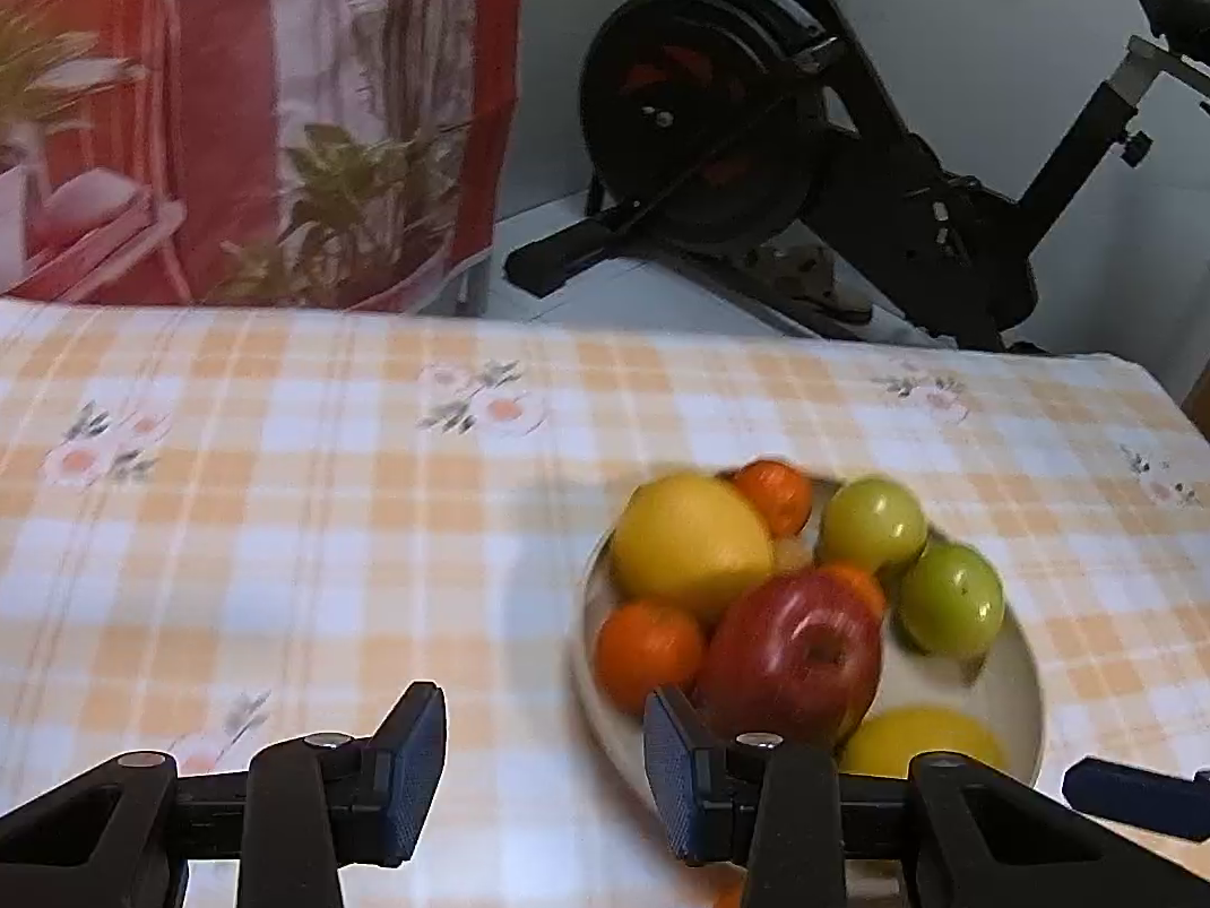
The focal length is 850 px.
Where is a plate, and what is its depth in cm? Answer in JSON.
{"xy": [995, 689], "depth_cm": 31.5}
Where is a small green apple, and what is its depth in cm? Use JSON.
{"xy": [951, 603], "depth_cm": 31.2}
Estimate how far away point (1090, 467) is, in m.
0.454
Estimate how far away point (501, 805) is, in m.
0.276
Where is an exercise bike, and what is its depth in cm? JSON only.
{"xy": [712, 143], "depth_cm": 127.3}
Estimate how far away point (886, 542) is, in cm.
33.0
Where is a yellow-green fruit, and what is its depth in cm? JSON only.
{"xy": [686, 541], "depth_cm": 30.3}
